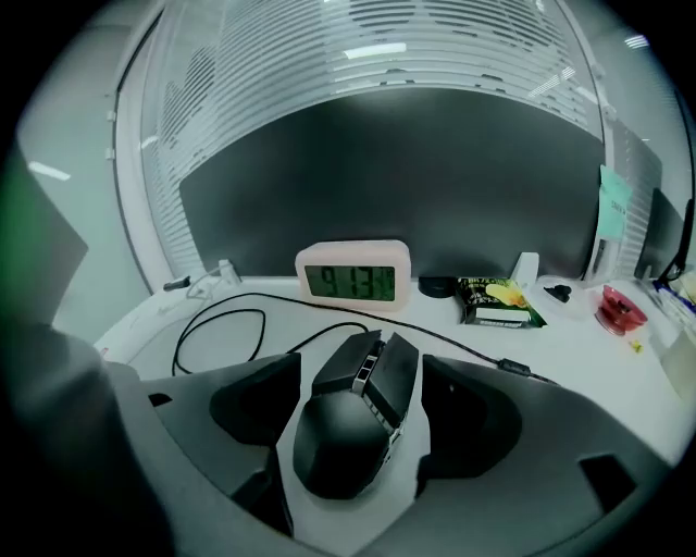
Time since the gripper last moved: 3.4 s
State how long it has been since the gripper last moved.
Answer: 3.4 s
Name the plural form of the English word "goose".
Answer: The plural of "goose" is "geese".
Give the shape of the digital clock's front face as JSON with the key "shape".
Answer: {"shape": "rounded rectangle"}
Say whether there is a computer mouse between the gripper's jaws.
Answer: Yes, a black computer mouse is between the jaws.
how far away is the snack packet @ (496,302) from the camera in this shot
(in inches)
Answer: 5.5 inches
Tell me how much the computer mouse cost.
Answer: I can't tell the mouse's price from a photo.
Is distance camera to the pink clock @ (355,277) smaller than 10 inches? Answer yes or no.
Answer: Yes
